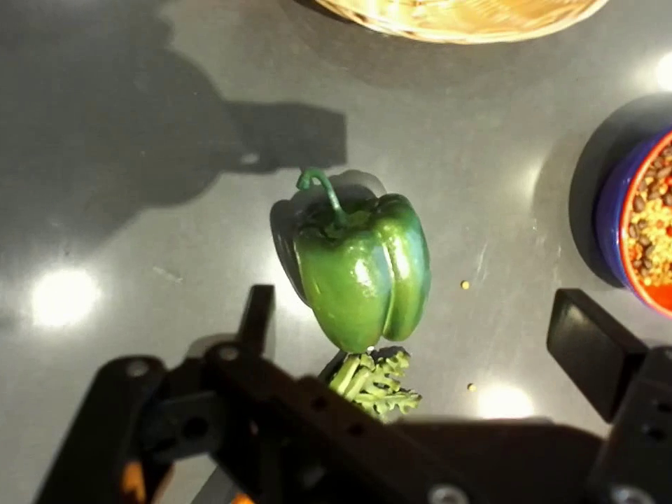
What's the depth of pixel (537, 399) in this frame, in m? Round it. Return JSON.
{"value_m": 0.40}
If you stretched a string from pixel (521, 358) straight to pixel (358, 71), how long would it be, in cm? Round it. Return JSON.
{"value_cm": 24}
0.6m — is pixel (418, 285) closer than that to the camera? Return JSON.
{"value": true}
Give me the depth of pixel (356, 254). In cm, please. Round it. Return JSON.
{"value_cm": 27}
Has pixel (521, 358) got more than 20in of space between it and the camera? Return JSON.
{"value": false}
